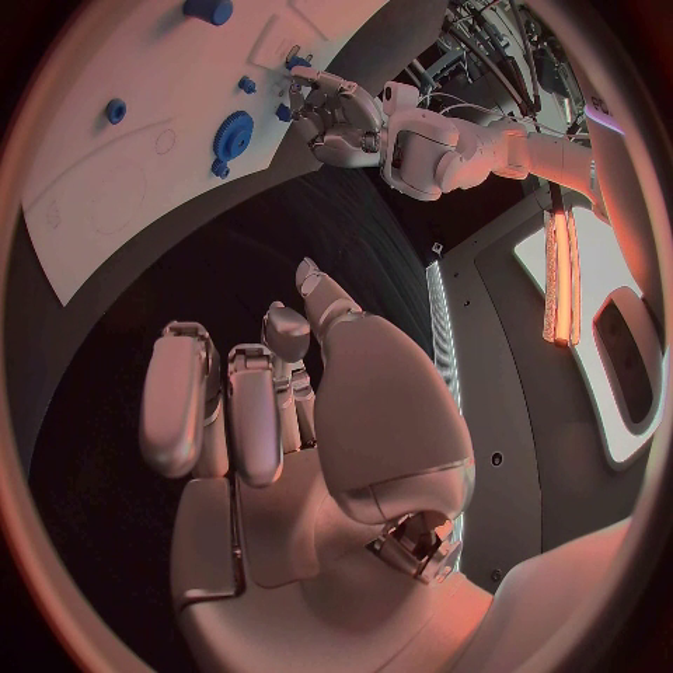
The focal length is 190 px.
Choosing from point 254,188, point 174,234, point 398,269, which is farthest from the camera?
point 398,269

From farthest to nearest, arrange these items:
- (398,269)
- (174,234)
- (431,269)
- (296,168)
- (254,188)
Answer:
(431,269) > (398,269) > (296,168) > (254,188) > (174,234)

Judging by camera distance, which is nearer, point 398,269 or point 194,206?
point 194,206

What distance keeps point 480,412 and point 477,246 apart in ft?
6.499

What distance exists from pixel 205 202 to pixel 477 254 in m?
2.889

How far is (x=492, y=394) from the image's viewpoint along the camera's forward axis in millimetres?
1143

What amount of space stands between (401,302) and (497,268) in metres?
1.446

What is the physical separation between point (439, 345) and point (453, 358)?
0.703ft

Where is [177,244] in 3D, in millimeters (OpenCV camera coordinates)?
(-264, -126, 245)

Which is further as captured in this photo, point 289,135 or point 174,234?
point 289,135

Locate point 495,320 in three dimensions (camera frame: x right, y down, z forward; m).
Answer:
(1.589, -0.124, 1.418)

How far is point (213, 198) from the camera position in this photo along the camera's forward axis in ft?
0.873

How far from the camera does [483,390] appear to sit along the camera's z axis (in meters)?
1.226

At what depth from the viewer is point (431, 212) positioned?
88.21 inches

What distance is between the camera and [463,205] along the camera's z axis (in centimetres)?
208.2

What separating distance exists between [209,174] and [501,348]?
1989mm

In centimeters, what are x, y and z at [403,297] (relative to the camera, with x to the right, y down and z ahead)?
(60.2, -25.9, 150.8)

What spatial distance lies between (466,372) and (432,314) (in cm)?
81.2

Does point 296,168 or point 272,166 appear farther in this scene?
point 296,168

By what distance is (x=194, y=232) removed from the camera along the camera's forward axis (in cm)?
27.4

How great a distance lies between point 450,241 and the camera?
238.0 centimetres

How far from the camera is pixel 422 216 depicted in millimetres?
2291

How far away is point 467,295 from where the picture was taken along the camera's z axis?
185.3 cm
